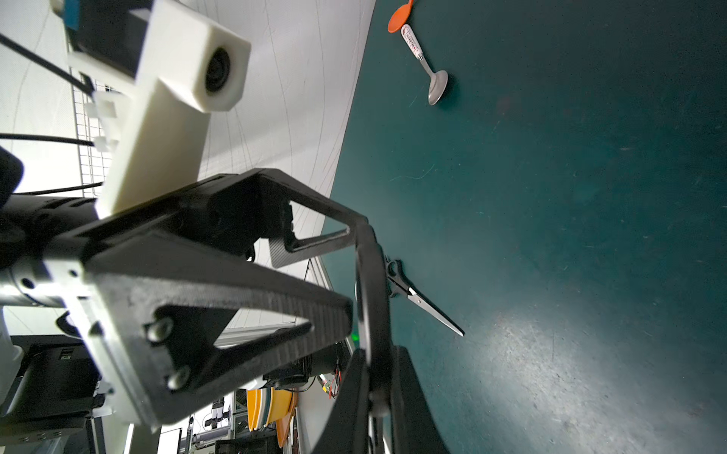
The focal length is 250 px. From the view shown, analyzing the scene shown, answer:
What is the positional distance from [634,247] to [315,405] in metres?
0.625

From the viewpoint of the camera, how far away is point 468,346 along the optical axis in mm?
248

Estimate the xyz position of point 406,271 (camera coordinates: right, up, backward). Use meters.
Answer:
(0.052, -0.060, -0.343)

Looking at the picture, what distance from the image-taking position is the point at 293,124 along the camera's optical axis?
1.846 feet

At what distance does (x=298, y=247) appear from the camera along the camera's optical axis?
0.173 m

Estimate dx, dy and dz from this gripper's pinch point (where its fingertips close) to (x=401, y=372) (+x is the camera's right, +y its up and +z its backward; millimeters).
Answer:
(9, 9, 19)

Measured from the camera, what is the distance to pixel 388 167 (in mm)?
408

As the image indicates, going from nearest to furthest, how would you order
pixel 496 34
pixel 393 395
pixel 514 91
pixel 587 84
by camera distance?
pixel 393 395
pixel 587 84
pixel 514 91
pixel 496 34

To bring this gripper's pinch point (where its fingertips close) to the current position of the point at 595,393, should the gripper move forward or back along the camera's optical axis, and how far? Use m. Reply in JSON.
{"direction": "forward", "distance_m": 0.070}

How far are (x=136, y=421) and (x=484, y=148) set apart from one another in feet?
0.974

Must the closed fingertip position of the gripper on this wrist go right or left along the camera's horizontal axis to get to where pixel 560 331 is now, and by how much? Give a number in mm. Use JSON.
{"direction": "right", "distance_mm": 140}

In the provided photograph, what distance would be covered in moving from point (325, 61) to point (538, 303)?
54.7cm

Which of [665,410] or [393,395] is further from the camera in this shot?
[665,410]

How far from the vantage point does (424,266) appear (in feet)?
1.028

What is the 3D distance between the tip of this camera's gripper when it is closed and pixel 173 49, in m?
0.135

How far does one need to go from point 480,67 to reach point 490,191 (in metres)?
0.131

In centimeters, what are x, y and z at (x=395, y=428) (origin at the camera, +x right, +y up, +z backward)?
(0.7, -4.5, -6.0)

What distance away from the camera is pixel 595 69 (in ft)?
0.610

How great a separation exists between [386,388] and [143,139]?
128mm

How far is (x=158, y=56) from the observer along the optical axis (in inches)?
3.86

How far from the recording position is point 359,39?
0.539 metres

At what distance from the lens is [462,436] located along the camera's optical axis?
0.243 metres

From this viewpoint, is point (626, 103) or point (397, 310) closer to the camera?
point (626, 103)

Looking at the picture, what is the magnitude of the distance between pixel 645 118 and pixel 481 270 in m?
0.150

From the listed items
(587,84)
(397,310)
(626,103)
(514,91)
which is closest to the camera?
(626,103)

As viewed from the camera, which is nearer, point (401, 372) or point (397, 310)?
point (401, 372)

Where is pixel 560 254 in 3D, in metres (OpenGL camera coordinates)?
(0.145, -0.022, -0.191)
